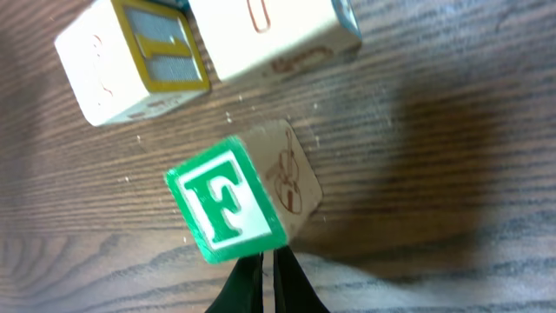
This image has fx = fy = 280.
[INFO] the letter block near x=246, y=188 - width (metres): 0.041
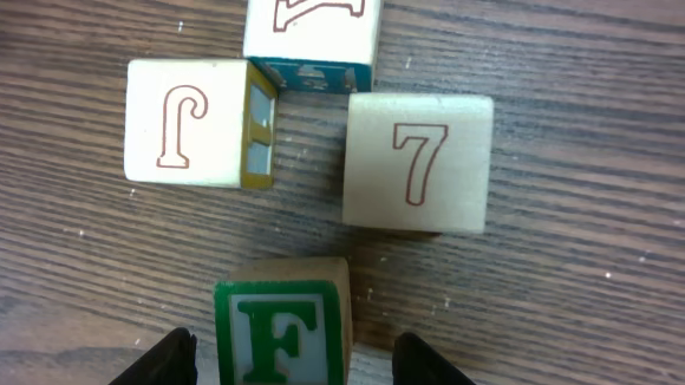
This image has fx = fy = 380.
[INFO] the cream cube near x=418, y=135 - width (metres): 0.030
